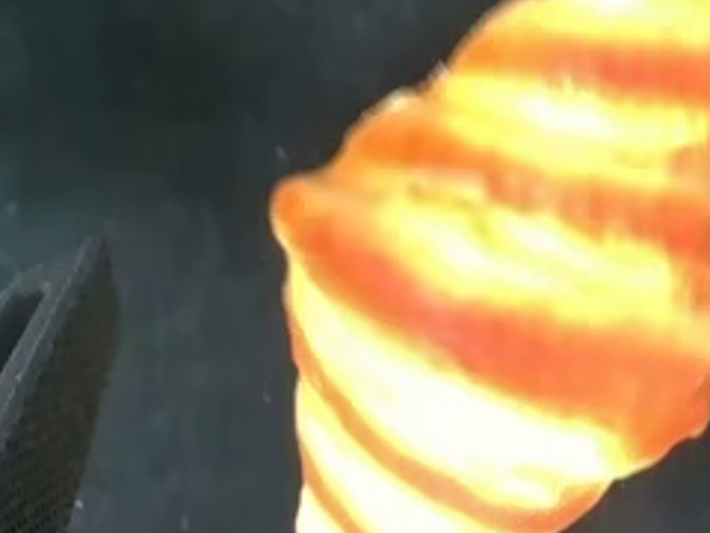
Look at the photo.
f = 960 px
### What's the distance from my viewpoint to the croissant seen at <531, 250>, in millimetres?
Approximately 144 mm.

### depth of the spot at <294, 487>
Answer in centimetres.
The camera is 21.7 cm from the spot at <294, 487>.

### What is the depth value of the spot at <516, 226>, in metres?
The spot at <516, 226> sits about 0.144 m away.

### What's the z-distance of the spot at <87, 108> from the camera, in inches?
The camera is 7.6 in from the spot at <87, 108>.

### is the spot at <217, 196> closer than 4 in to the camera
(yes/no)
no

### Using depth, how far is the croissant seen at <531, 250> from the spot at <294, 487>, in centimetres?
~9.9 cm

